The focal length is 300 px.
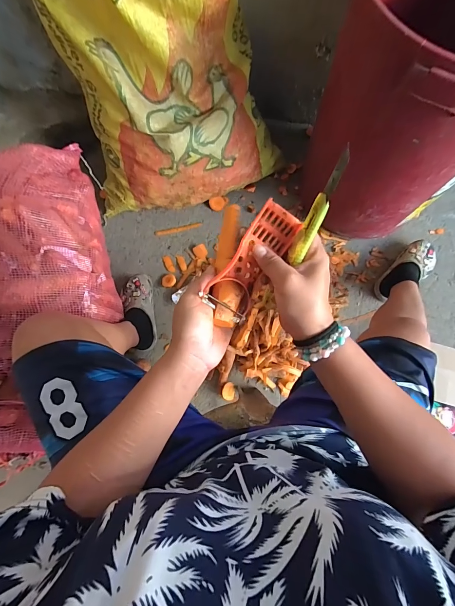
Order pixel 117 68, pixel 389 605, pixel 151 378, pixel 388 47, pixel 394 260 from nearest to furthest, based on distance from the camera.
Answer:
pixel 389 605
pixel 151 378
pixel 388 47
pixel 117 68
pixel 394 260

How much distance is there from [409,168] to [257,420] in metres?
0.59

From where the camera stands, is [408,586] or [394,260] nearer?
[408,586]

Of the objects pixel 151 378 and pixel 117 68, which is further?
pixel 117 68

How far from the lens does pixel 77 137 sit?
1.17m

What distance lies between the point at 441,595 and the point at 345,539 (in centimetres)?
4.8

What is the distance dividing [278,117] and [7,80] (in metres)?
0.99

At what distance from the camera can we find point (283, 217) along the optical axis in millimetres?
296

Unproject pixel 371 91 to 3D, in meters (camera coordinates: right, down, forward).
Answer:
(0.268, -0.395, 0.554)

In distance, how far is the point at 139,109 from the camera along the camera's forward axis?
68.7cm

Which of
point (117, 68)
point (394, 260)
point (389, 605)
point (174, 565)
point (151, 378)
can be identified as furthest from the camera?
point (394, 260)

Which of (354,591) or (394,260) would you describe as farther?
(394,260)

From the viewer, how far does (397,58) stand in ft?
1.54

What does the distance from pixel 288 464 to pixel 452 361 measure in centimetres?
71.8

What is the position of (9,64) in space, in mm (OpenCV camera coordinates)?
(-751, -823, 1023)

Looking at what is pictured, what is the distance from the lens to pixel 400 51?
454 millimetres

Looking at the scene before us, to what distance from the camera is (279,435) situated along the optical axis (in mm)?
388

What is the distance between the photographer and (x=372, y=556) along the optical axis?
0.17 metres

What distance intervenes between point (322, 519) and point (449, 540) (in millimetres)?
108

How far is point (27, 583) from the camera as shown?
7.12 inches

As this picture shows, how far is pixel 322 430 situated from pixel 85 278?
0.59m

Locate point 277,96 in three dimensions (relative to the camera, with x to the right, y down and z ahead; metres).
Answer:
(0.164, -0.680, 0.978)

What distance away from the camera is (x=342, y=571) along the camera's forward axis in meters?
0.17
